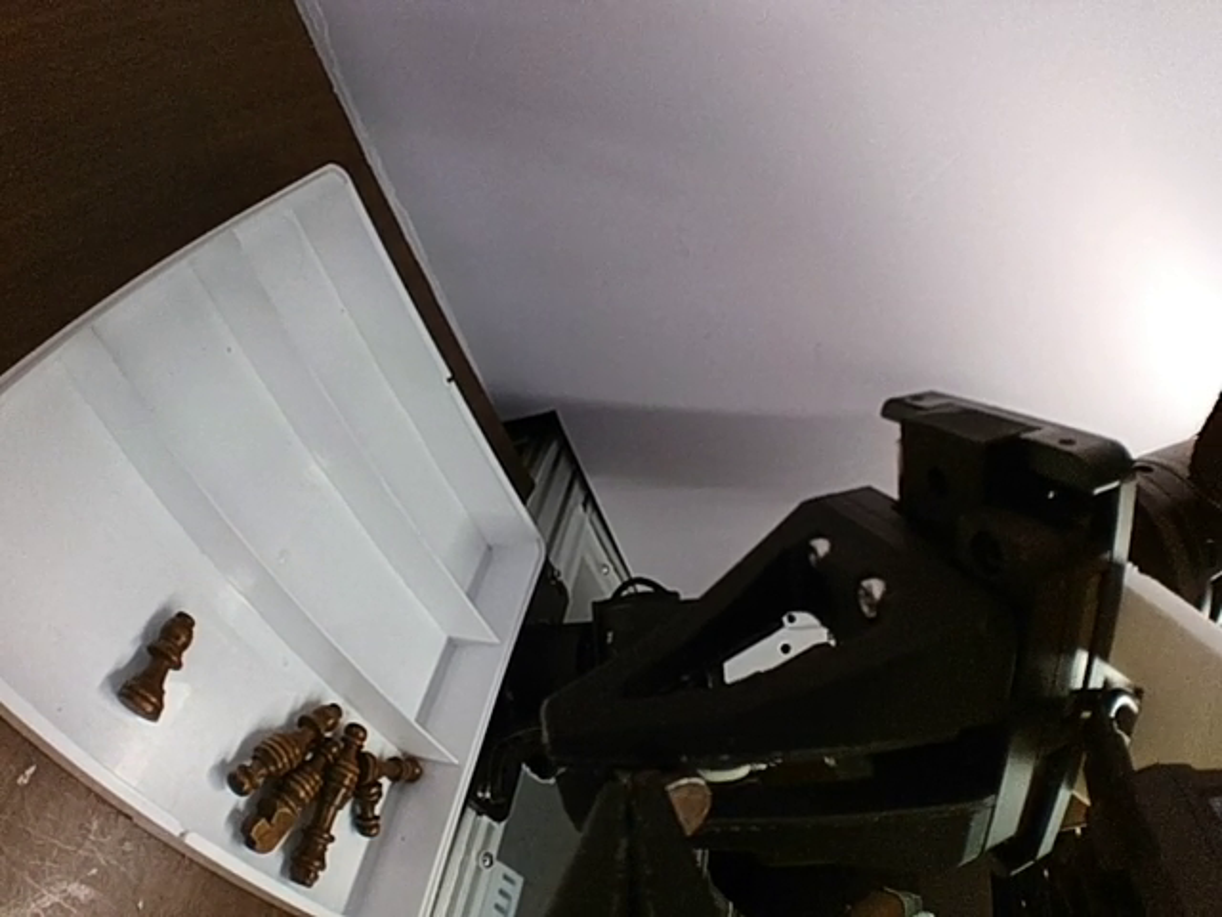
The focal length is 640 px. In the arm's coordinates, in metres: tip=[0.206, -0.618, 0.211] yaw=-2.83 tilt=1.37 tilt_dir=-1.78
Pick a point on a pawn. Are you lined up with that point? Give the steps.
Pawn: pixel (142, 692)
Where the gripper would land if it went straight down: (104, 751)
Gap right in the image ≈ 0.004 m
Gap up in the image ≈ 0.024 m
Image right, in the arm's axes = (cos(yaw), sin(yaw)) = (cos(-2.83), sin(-2.83)) = (-0.952, -0.307)
Image up, in the arm's axes = (-sin(yaw), cos(yaw)) = (0.307, -0.952)
Move = gap right * image right + gap up * image up = 0.004 * (-0.952, -0.307) + 0.024 * (0.307, -0.952) = (0.004, -0.024) m
Goal = tip + move = (0.206, -0.618) + (0.004, -0.024) = (0.210, -0.642) m
Distance to move = sqrt(0.004^2 + (-0.024)^2) = 0.024 m
Lined up (within 0.02 m)? 0.024 >= 0.02, so no
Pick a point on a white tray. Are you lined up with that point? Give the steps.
White tray: pixel (243, 447)
Where the gripper would land if it went straight down: (104, 751)
Gap right in the image ≈ 0.019 m
Gap up in the image ≈ 0.139 m
Image right, in the arm's axes = (cos(yaw), sin(yaw)) = (cos(-2.83), sin(-2.83)) = (-0.952, -0.307)
Image up, in the arm's axes = (-sin(yaw), cos(yaw)) = (0.307, -0.952)
Move = gap right * image right + gap up * image up = 0.019 * (-0.952, -0.307) + 0.139 * (0.307, -0.952) = (0.025, -0.138) m
Goal = tip + move = (0.206, -0.618) + (0.025, -0.138) = (0.231, -0.756) m
Distance to move = sqrt(0.025^2 + (-0.138)^2) = 0.140 m
Lined up (within 0.02 m)? 0.140 >= 0.02, so no
